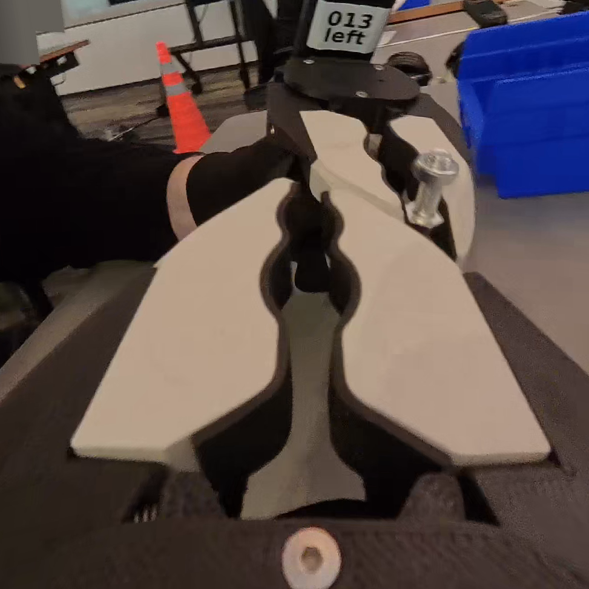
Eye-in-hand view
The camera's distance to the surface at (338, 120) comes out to twenty-one centimetres.
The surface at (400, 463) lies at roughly seven centimetres from the camera.
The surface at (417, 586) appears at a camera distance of five centimetres.
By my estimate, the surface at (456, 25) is one hundred forty-three centimetres from the camera.
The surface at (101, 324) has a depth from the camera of nine centimetres.
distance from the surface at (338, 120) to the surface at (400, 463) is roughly seventeen centimetres
